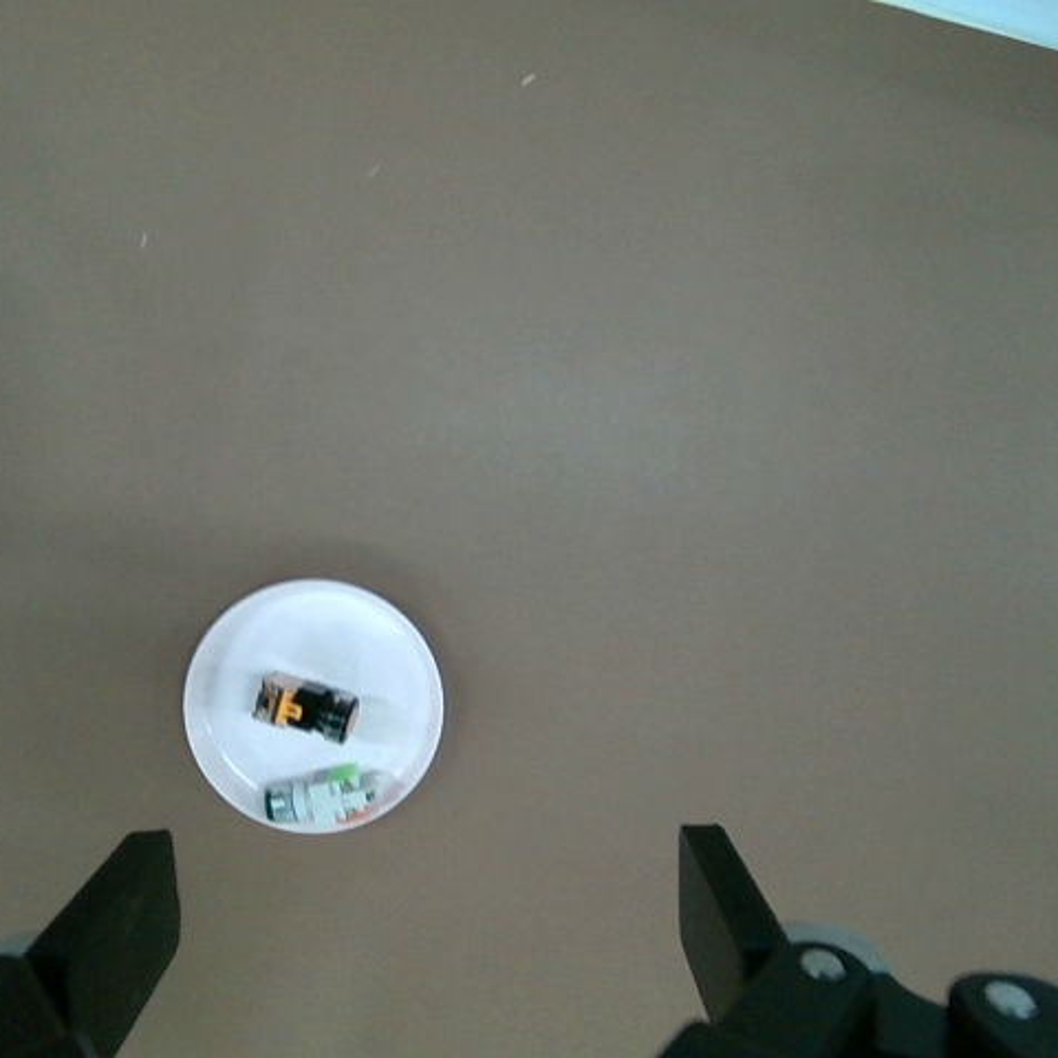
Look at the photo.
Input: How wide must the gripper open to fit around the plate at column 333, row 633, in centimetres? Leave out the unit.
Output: 18.2
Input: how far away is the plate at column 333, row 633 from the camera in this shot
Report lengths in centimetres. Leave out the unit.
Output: 61.2
